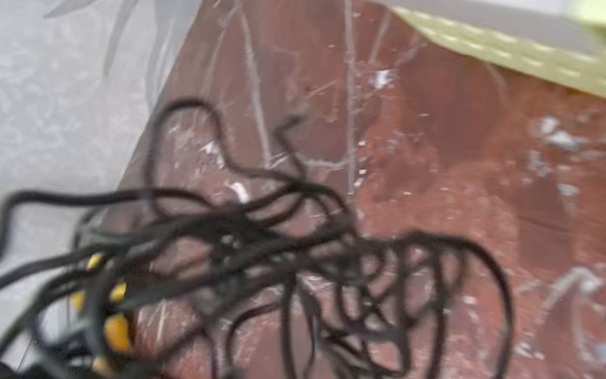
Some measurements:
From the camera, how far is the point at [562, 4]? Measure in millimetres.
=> It's roughly 70 millimetres from the lens.
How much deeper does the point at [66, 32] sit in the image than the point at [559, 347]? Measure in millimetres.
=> Just about 486 millimetres.
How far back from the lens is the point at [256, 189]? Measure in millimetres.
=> Estimated at 337 millimetres.
